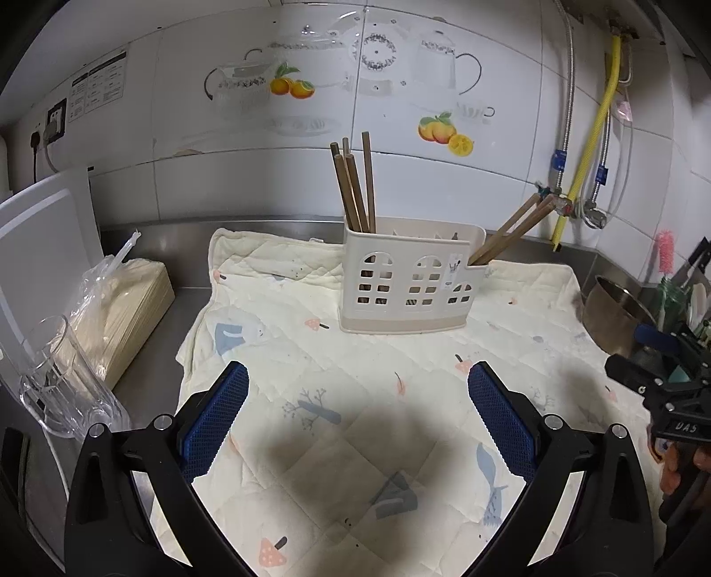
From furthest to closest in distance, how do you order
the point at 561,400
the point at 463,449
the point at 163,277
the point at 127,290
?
the point at 163,277, the point at 127,290, the point at 561,400, the point at 463,449

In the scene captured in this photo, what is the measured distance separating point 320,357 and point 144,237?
0.37 m

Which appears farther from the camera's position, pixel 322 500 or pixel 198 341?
pixel 198 341

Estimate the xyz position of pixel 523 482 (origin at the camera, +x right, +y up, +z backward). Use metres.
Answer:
(0.163, -0.193, -0.180)

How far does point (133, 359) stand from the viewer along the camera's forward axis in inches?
10.59

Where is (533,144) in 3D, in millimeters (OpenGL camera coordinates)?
(323, 264, -378)

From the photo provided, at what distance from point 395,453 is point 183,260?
0.42m

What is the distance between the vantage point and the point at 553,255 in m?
0.48

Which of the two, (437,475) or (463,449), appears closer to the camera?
(437,475)

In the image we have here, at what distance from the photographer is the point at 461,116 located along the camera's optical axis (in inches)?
13.87

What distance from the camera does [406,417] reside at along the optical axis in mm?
257

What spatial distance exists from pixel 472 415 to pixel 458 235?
0.796 ft

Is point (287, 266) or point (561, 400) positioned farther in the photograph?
point (287, 266)

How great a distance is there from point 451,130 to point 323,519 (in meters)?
0.51

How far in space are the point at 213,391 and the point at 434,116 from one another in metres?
0.44

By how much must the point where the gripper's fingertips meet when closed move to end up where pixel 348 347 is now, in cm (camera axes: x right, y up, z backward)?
(-1.2, -4.1, -21.0)

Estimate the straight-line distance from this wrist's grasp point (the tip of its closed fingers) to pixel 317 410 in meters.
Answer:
0.16

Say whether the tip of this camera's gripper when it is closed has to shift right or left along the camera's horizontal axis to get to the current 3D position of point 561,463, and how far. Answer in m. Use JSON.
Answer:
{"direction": "right", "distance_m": 0.052}

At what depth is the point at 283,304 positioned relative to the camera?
1.267 ft

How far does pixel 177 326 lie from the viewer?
0.34m

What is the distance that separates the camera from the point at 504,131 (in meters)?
0.37

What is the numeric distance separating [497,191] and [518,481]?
1.469 feet

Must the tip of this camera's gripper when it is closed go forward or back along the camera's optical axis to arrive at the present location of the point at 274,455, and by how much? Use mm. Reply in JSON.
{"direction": "forward", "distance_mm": 74}

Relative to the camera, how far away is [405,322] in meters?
0.36

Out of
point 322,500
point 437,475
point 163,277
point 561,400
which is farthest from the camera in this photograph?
point 163,277

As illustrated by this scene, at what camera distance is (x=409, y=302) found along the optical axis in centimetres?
34.6

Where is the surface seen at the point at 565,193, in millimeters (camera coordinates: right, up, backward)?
(439, 199, -433)
